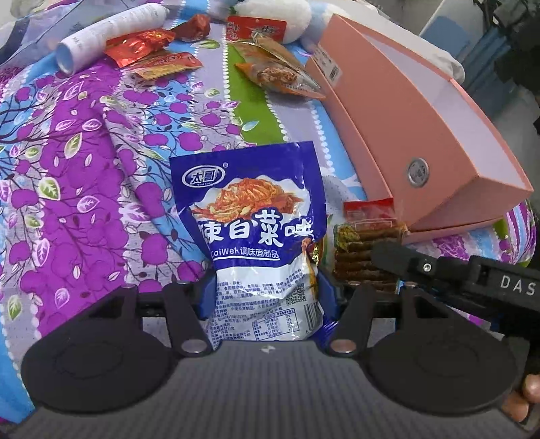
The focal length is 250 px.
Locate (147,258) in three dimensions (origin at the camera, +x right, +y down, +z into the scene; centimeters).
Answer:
(-8.1, 3.0, 15.3)

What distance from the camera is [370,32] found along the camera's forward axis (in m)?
0.306

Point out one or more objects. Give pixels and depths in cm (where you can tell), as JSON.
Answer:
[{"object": "open pink box", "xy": [415, 111], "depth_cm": 18.7}, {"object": "white plush toy", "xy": [270, 10], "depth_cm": 33.4}, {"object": "white tube", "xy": [111, 30], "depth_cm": 23.2}, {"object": "bedspread", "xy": [68, 168], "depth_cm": 16.3}, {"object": "clear packet", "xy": [277, 70]}]

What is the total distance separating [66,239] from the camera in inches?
5.56

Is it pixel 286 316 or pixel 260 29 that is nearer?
pixel 286 316

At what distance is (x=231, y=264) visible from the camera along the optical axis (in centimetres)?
14.0

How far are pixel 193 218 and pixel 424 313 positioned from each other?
0.143 m

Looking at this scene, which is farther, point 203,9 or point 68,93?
point 203,9

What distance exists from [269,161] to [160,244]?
0.093m

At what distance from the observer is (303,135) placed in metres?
0.279

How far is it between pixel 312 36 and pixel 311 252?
1.440ft

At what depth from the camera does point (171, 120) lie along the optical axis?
9.06 inches

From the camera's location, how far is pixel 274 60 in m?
0.295

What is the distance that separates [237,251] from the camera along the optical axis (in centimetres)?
14.4

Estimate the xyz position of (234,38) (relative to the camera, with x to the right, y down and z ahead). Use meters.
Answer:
(-0.063, -0.301, 0.360)

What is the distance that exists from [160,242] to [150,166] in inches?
2.36

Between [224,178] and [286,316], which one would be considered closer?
[286,316]

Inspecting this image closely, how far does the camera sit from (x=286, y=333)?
0.128 metres
